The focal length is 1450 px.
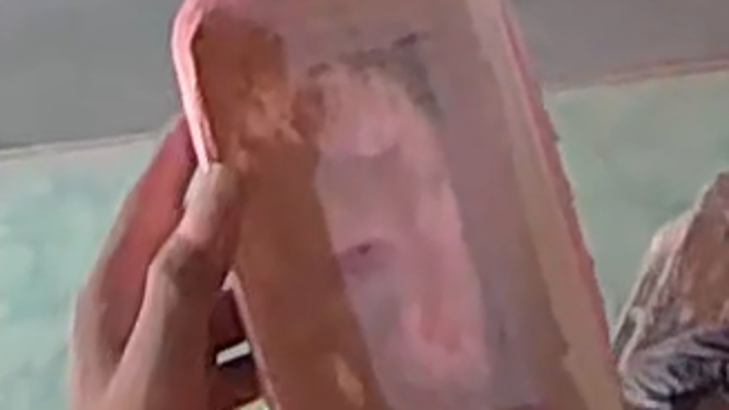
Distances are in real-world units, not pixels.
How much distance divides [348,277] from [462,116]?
0.076 meters

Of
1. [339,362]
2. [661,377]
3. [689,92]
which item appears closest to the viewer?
[339,362]

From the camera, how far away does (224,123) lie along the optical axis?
526mm

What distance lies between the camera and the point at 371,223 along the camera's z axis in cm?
52.7

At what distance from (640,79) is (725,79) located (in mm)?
88

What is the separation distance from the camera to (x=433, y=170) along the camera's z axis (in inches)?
21.05

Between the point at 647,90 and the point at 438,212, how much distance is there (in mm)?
1002

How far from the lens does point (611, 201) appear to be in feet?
4.954

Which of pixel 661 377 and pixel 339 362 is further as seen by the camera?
pixel 661 377

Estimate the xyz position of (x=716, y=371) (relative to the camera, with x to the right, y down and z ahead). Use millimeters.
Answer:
(212, 100, 869)

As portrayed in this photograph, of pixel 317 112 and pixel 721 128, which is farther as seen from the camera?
pixel 721 128

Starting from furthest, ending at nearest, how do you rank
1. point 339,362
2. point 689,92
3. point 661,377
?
point 689,92 → point 661,377 → point 339,362

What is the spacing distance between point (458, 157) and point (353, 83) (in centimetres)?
5.0

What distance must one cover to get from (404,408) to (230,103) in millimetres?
127

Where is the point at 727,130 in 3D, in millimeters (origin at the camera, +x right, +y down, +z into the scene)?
(377, -78, 1501)

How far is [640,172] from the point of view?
150.7cm

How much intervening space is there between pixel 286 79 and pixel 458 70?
0.215 ft

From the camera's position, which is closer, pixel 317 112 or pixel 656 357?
pixel 317 112

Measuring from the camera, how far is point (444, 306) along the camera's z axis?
1.724ft

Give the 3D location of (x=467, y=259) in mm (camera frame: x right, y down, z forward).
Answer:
(38, 20, 533)

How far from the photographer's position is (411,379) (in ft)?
1.703

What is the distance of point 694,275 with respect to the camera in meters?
0.959

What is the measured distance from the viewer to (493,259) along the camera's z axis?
0.540 m
